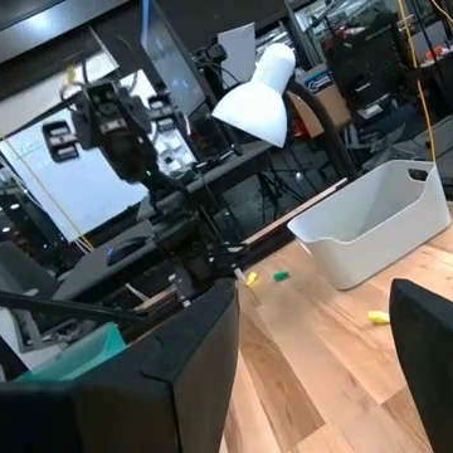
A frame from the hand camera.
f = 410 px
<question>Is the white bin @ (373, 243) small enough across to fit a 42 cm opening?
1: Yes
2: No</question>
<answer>1</answer>
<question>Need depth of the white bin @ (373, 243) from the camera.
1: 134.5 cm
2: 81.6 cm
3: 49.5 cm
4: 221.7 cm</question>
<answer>3</answer>
